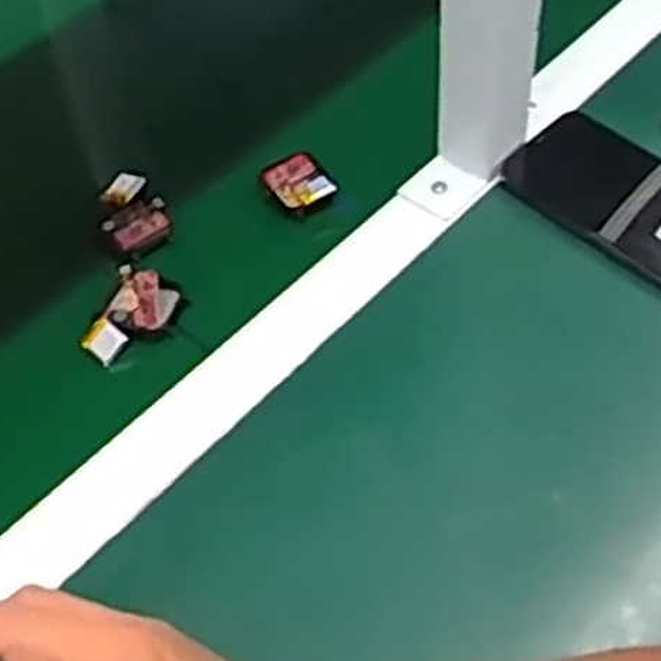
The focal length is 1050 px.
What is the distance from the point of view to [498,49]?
552 mm

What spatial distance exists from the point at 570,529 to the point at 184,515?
7.09 inches

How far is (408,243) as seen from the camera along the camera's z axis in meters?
0.601

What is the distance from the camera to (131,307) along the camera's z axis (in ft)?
1.879

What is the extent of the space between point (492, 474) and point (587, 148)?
0.744ft

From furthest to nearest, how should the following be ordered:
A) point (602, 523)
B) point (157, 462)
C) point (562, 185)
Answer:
point (562, 185) > point (157, 462) > point (602, 523)

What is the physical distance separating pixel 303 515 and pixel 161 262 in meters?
0.185

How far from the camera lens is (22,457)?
55.0 cm

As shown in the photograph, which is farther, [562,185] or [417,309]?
[562,185]

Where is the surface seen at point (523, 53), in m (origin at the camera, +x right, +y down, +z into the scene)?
(0.104, -0.150, 0.557)

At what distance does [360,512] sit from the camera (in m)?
0.501

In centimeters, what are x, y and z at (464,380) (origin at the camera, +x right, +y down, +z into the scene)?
(6.8, 2.5, 53.5)

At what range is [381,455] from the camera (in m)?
0.513

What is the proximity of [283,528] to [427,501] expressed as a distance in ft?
0.225

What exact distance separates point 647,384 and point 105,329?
285mm

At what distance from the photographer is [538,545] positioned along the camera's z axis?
488mm

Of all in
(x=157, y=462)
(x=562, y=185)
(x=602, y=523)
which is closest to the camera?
(x=602, y=523)

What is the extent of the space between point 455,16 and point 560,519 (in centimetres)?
26.4

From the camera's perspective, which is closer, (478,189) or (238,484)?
(238,484)

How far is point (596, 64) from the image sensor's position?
1.422 metres

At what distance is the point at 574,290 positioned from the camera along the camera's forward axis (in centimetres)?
56.5

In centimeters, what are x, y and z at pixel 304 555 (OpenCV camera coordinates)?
(-1.1, 10.3, 49.3)

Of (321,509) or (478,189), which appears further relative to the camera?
(478,189)
